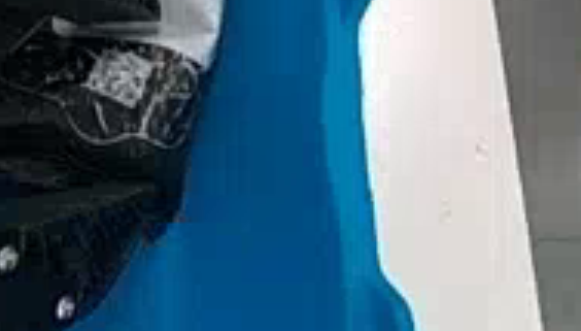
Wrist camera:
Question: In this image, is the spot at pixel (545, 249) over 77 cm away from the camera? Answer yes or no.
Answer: yes

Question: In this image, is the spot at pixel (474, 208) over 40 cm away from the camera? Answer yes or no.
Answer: no

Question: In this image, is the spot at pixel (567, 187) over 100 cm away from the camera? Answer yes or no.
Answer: yes

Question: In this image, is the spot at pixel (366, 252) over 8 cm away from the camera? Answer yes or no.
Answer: yes

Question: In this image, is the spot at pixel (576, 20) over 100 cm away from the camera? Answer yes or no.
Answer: yes

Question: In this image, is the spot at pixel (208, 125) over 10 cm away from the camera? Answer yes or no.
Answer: yes

